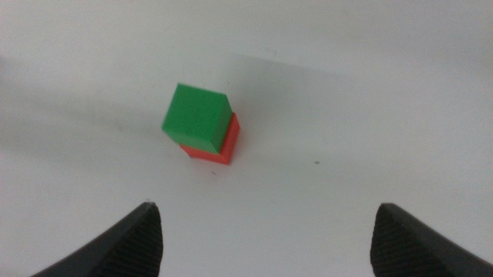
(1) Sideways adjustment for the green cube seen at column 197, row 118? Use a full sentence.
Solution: The lateral move that lines the hand up with the green cube seen at column 197, row 118 is 52 millimeters to the left.
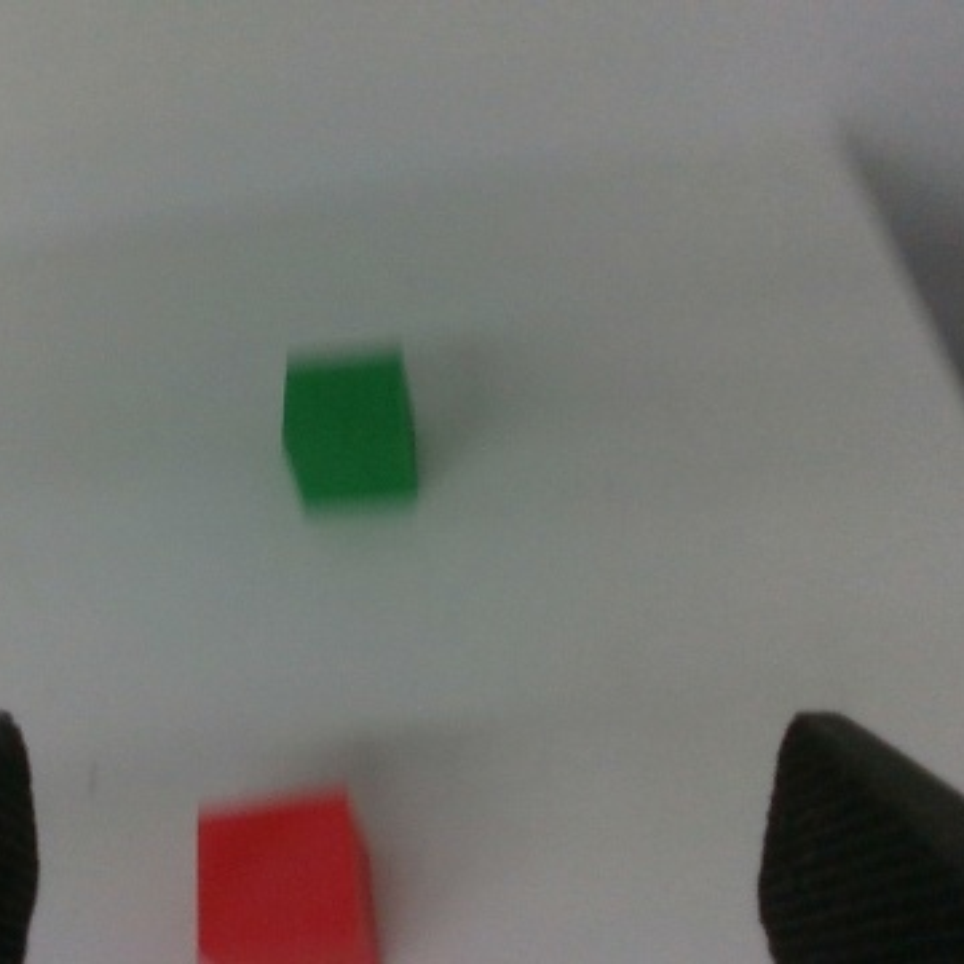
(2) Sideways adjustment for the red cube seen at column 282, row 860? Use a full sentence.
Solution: The lateral move that lines the hand up with the red cube seen at column 282, row 860 is 21 millimeters to the left.
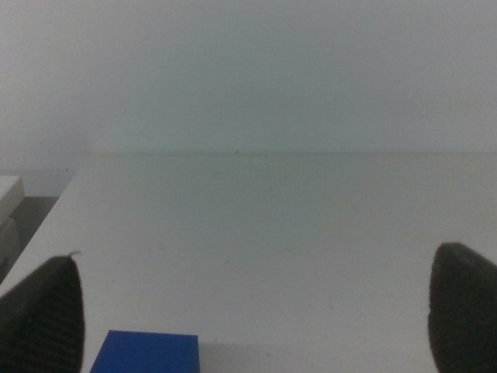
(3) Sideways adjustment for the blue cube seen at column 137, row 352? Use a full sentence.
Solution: The lateral move that lines the hand up with the blue cube seen at column 137, row 352 is 57 millimeters to the left.
